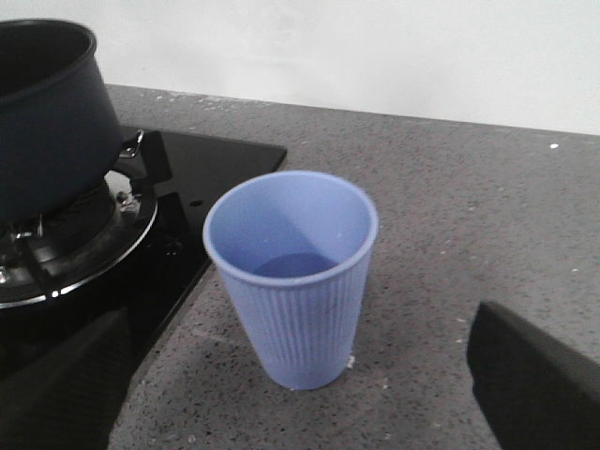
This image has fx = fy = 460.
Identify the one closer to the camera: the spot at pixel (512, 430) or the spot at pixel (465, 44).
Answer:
The spot at pixel (512, 430) is nearer.
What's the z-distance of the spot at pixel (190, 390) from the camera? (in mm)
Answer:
269 millimetres.
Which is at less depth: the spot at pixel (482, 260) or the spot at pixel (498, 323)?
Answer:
Pretty sure it's the spot at pixel (498, 323).
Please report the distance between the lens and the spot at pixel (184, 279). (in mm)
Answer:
The spot at pixel (184, 279) sits about 332 millimetres away.
